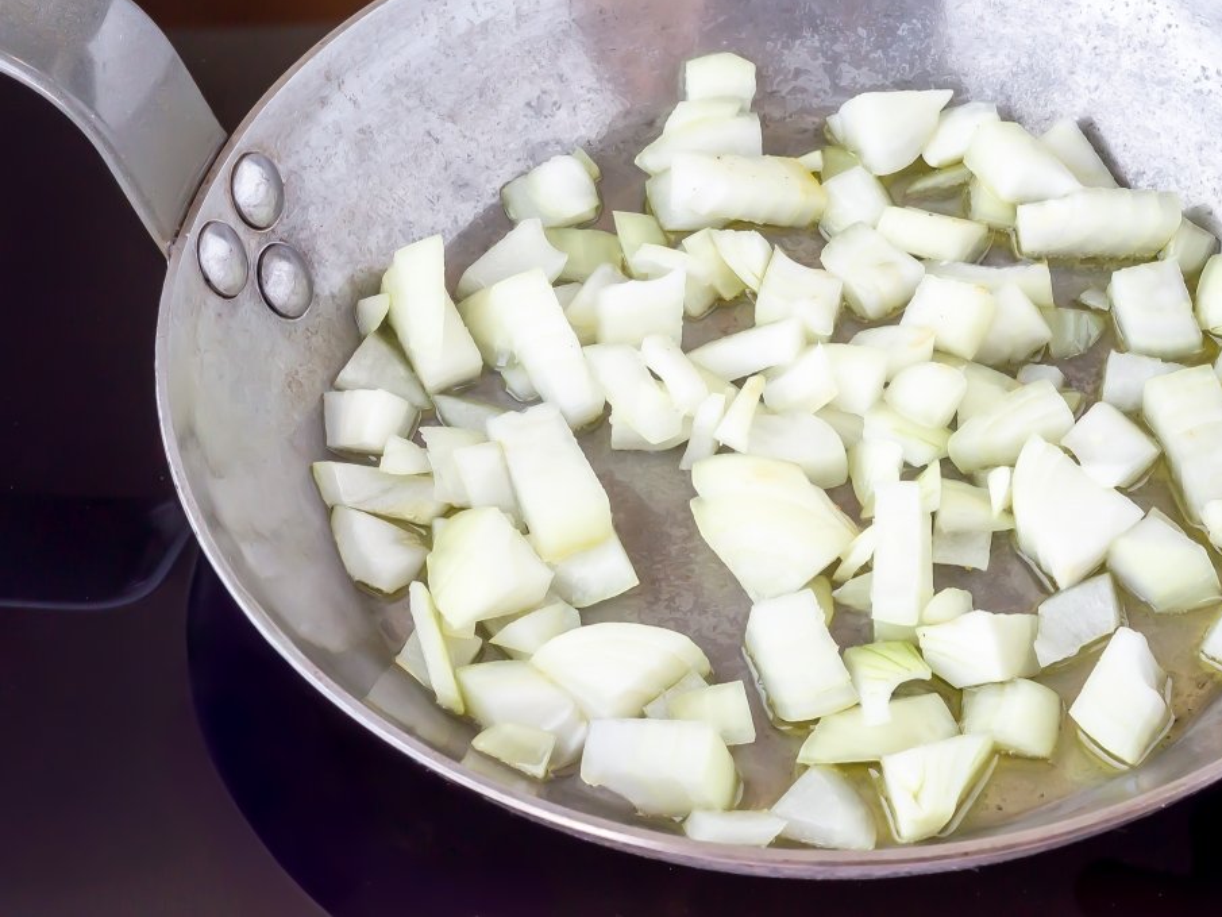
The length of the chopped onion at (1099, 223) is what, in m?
I'd put the chopped onion at (1099, 223) at 0.029 m.

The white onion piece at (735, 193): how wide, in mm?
Looks like 11 mm.

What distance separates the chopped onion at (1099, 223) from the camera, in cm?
The camera is 38.7 cm from the chopped onion at (1099, 223).

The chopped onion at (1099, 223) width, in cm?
1.2 cm

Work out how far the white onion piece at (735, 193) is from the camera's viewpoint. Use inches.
The depth is 15.4 in.

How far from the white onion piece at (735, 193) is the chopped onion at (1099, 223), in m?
Best guess: 0.064 m.

